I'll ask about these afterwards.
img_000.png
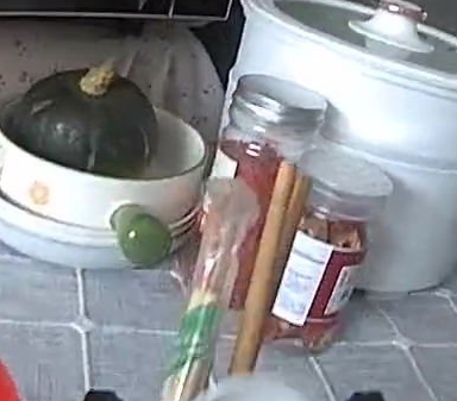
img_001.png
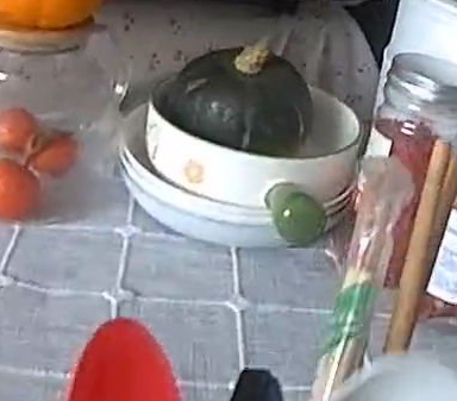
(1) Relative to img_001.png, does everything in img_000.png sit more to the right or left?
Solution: Left.
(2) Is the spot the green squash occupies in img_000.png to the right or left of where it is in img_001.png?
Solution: Left.
